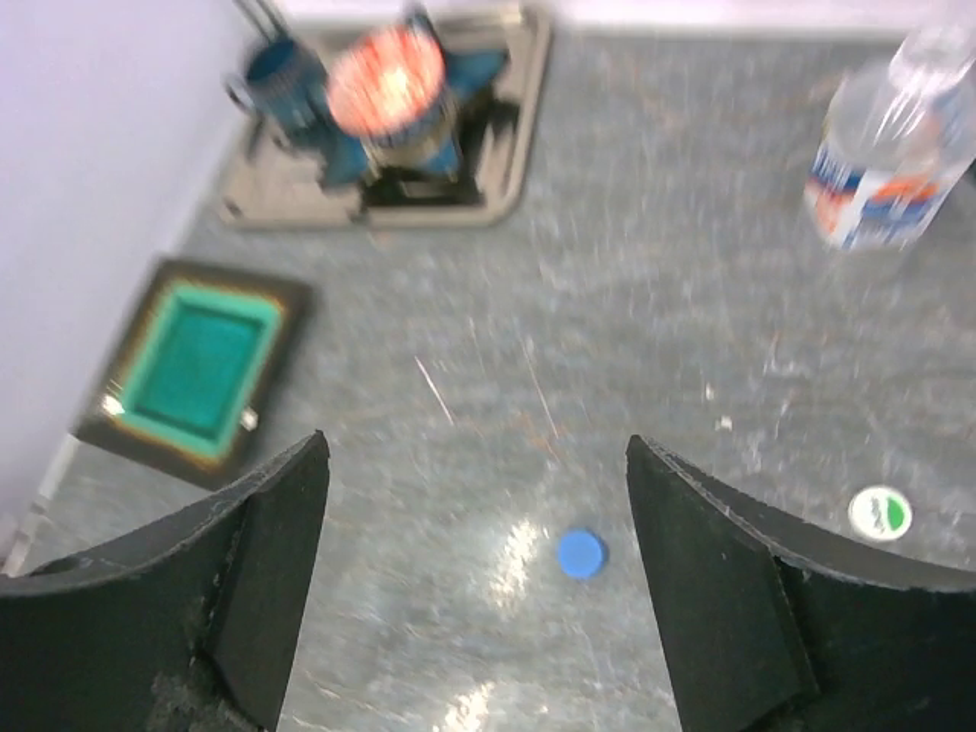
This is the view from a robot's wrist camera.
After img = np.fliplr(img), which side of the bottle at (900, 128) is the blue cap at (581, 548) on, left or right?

right

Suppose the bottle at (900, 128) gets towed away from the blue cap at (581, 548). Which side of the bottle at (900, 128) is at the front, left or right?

right

